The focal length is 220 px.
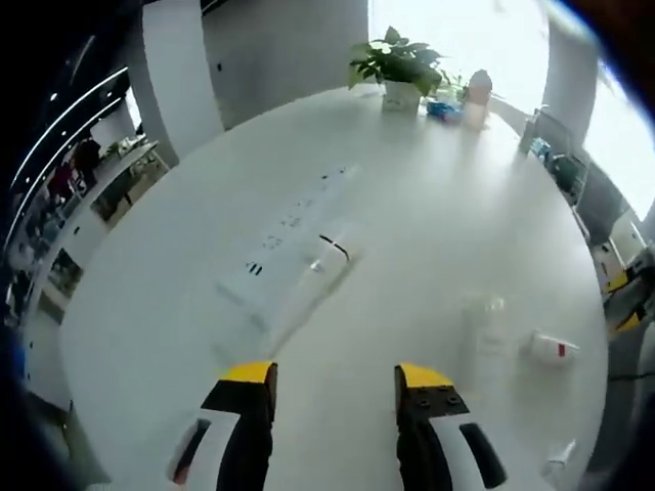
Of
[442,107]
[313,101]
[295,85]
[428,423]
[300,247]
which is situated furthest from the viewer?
[295,85]

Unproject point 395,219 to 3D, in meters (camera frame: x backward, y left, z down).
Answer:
(-0.286, -0.080, -0.067)

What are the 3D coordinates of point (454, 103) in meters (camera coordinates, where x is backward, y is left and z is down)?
(-0.566, -0.455, -0.638)

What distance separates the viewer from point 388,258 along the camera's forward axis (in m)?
0.25

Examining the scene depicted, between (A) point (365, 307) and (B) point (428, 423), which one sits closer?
(B) point (428, 423)

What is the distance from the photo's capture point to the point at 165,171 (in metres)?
1.51

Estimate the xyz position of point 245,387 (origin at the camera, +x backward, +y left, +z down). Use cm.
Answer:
(-8.2, 4.2, 5.4)

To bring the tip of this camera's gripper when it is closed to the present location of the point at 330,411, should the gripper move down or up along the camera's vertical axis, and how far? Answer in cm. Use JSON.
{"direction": "down", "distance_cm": 7.6}

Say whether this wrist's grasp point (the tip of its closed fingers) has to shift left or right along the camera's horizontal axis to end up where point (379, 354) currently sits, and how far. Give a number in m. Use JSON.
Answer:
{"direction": "right", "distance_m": 0.041}

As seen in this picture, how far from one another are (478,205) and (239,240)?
0.39 m

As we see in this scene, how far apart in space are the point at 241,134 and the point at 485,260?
2.504 feet

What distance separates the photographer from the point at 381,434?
0.476ft

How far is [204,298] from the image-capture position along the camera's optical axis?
9.19 inches

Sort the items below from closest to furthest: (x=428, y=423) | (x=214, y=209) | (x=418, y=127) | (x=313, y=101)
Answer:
1. (x=428, y=423)
2. (x=214, y=209)
3. (x=418, y=127)
4. (x=313, y=101)

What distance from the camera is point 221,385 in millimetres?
80

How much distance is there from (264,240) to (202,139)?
7.734 ft

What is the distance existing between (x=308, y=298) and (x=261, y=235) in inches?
4.76

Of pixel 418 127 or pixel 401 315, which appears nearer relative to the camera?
pixel 401 315

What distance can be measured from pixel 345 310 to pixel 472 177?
0.38 metres

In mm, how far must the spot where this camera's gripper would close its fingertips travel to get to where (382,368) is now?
82

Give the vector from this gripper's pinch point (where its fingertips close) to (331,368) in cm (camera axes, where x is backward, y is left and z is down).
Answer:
(-6.0, 0.3, 4.2)

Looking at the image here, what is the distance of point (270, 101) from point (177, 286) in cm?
266.4

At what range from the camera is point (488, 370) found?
6.43 inches

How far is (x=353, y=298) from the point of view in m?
0.22

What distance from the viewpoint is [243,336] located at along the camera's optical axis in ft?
0.67

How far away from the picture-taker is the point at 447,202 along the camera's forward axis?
1.006 ft

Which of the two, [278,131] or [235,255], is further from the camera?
[278,131]
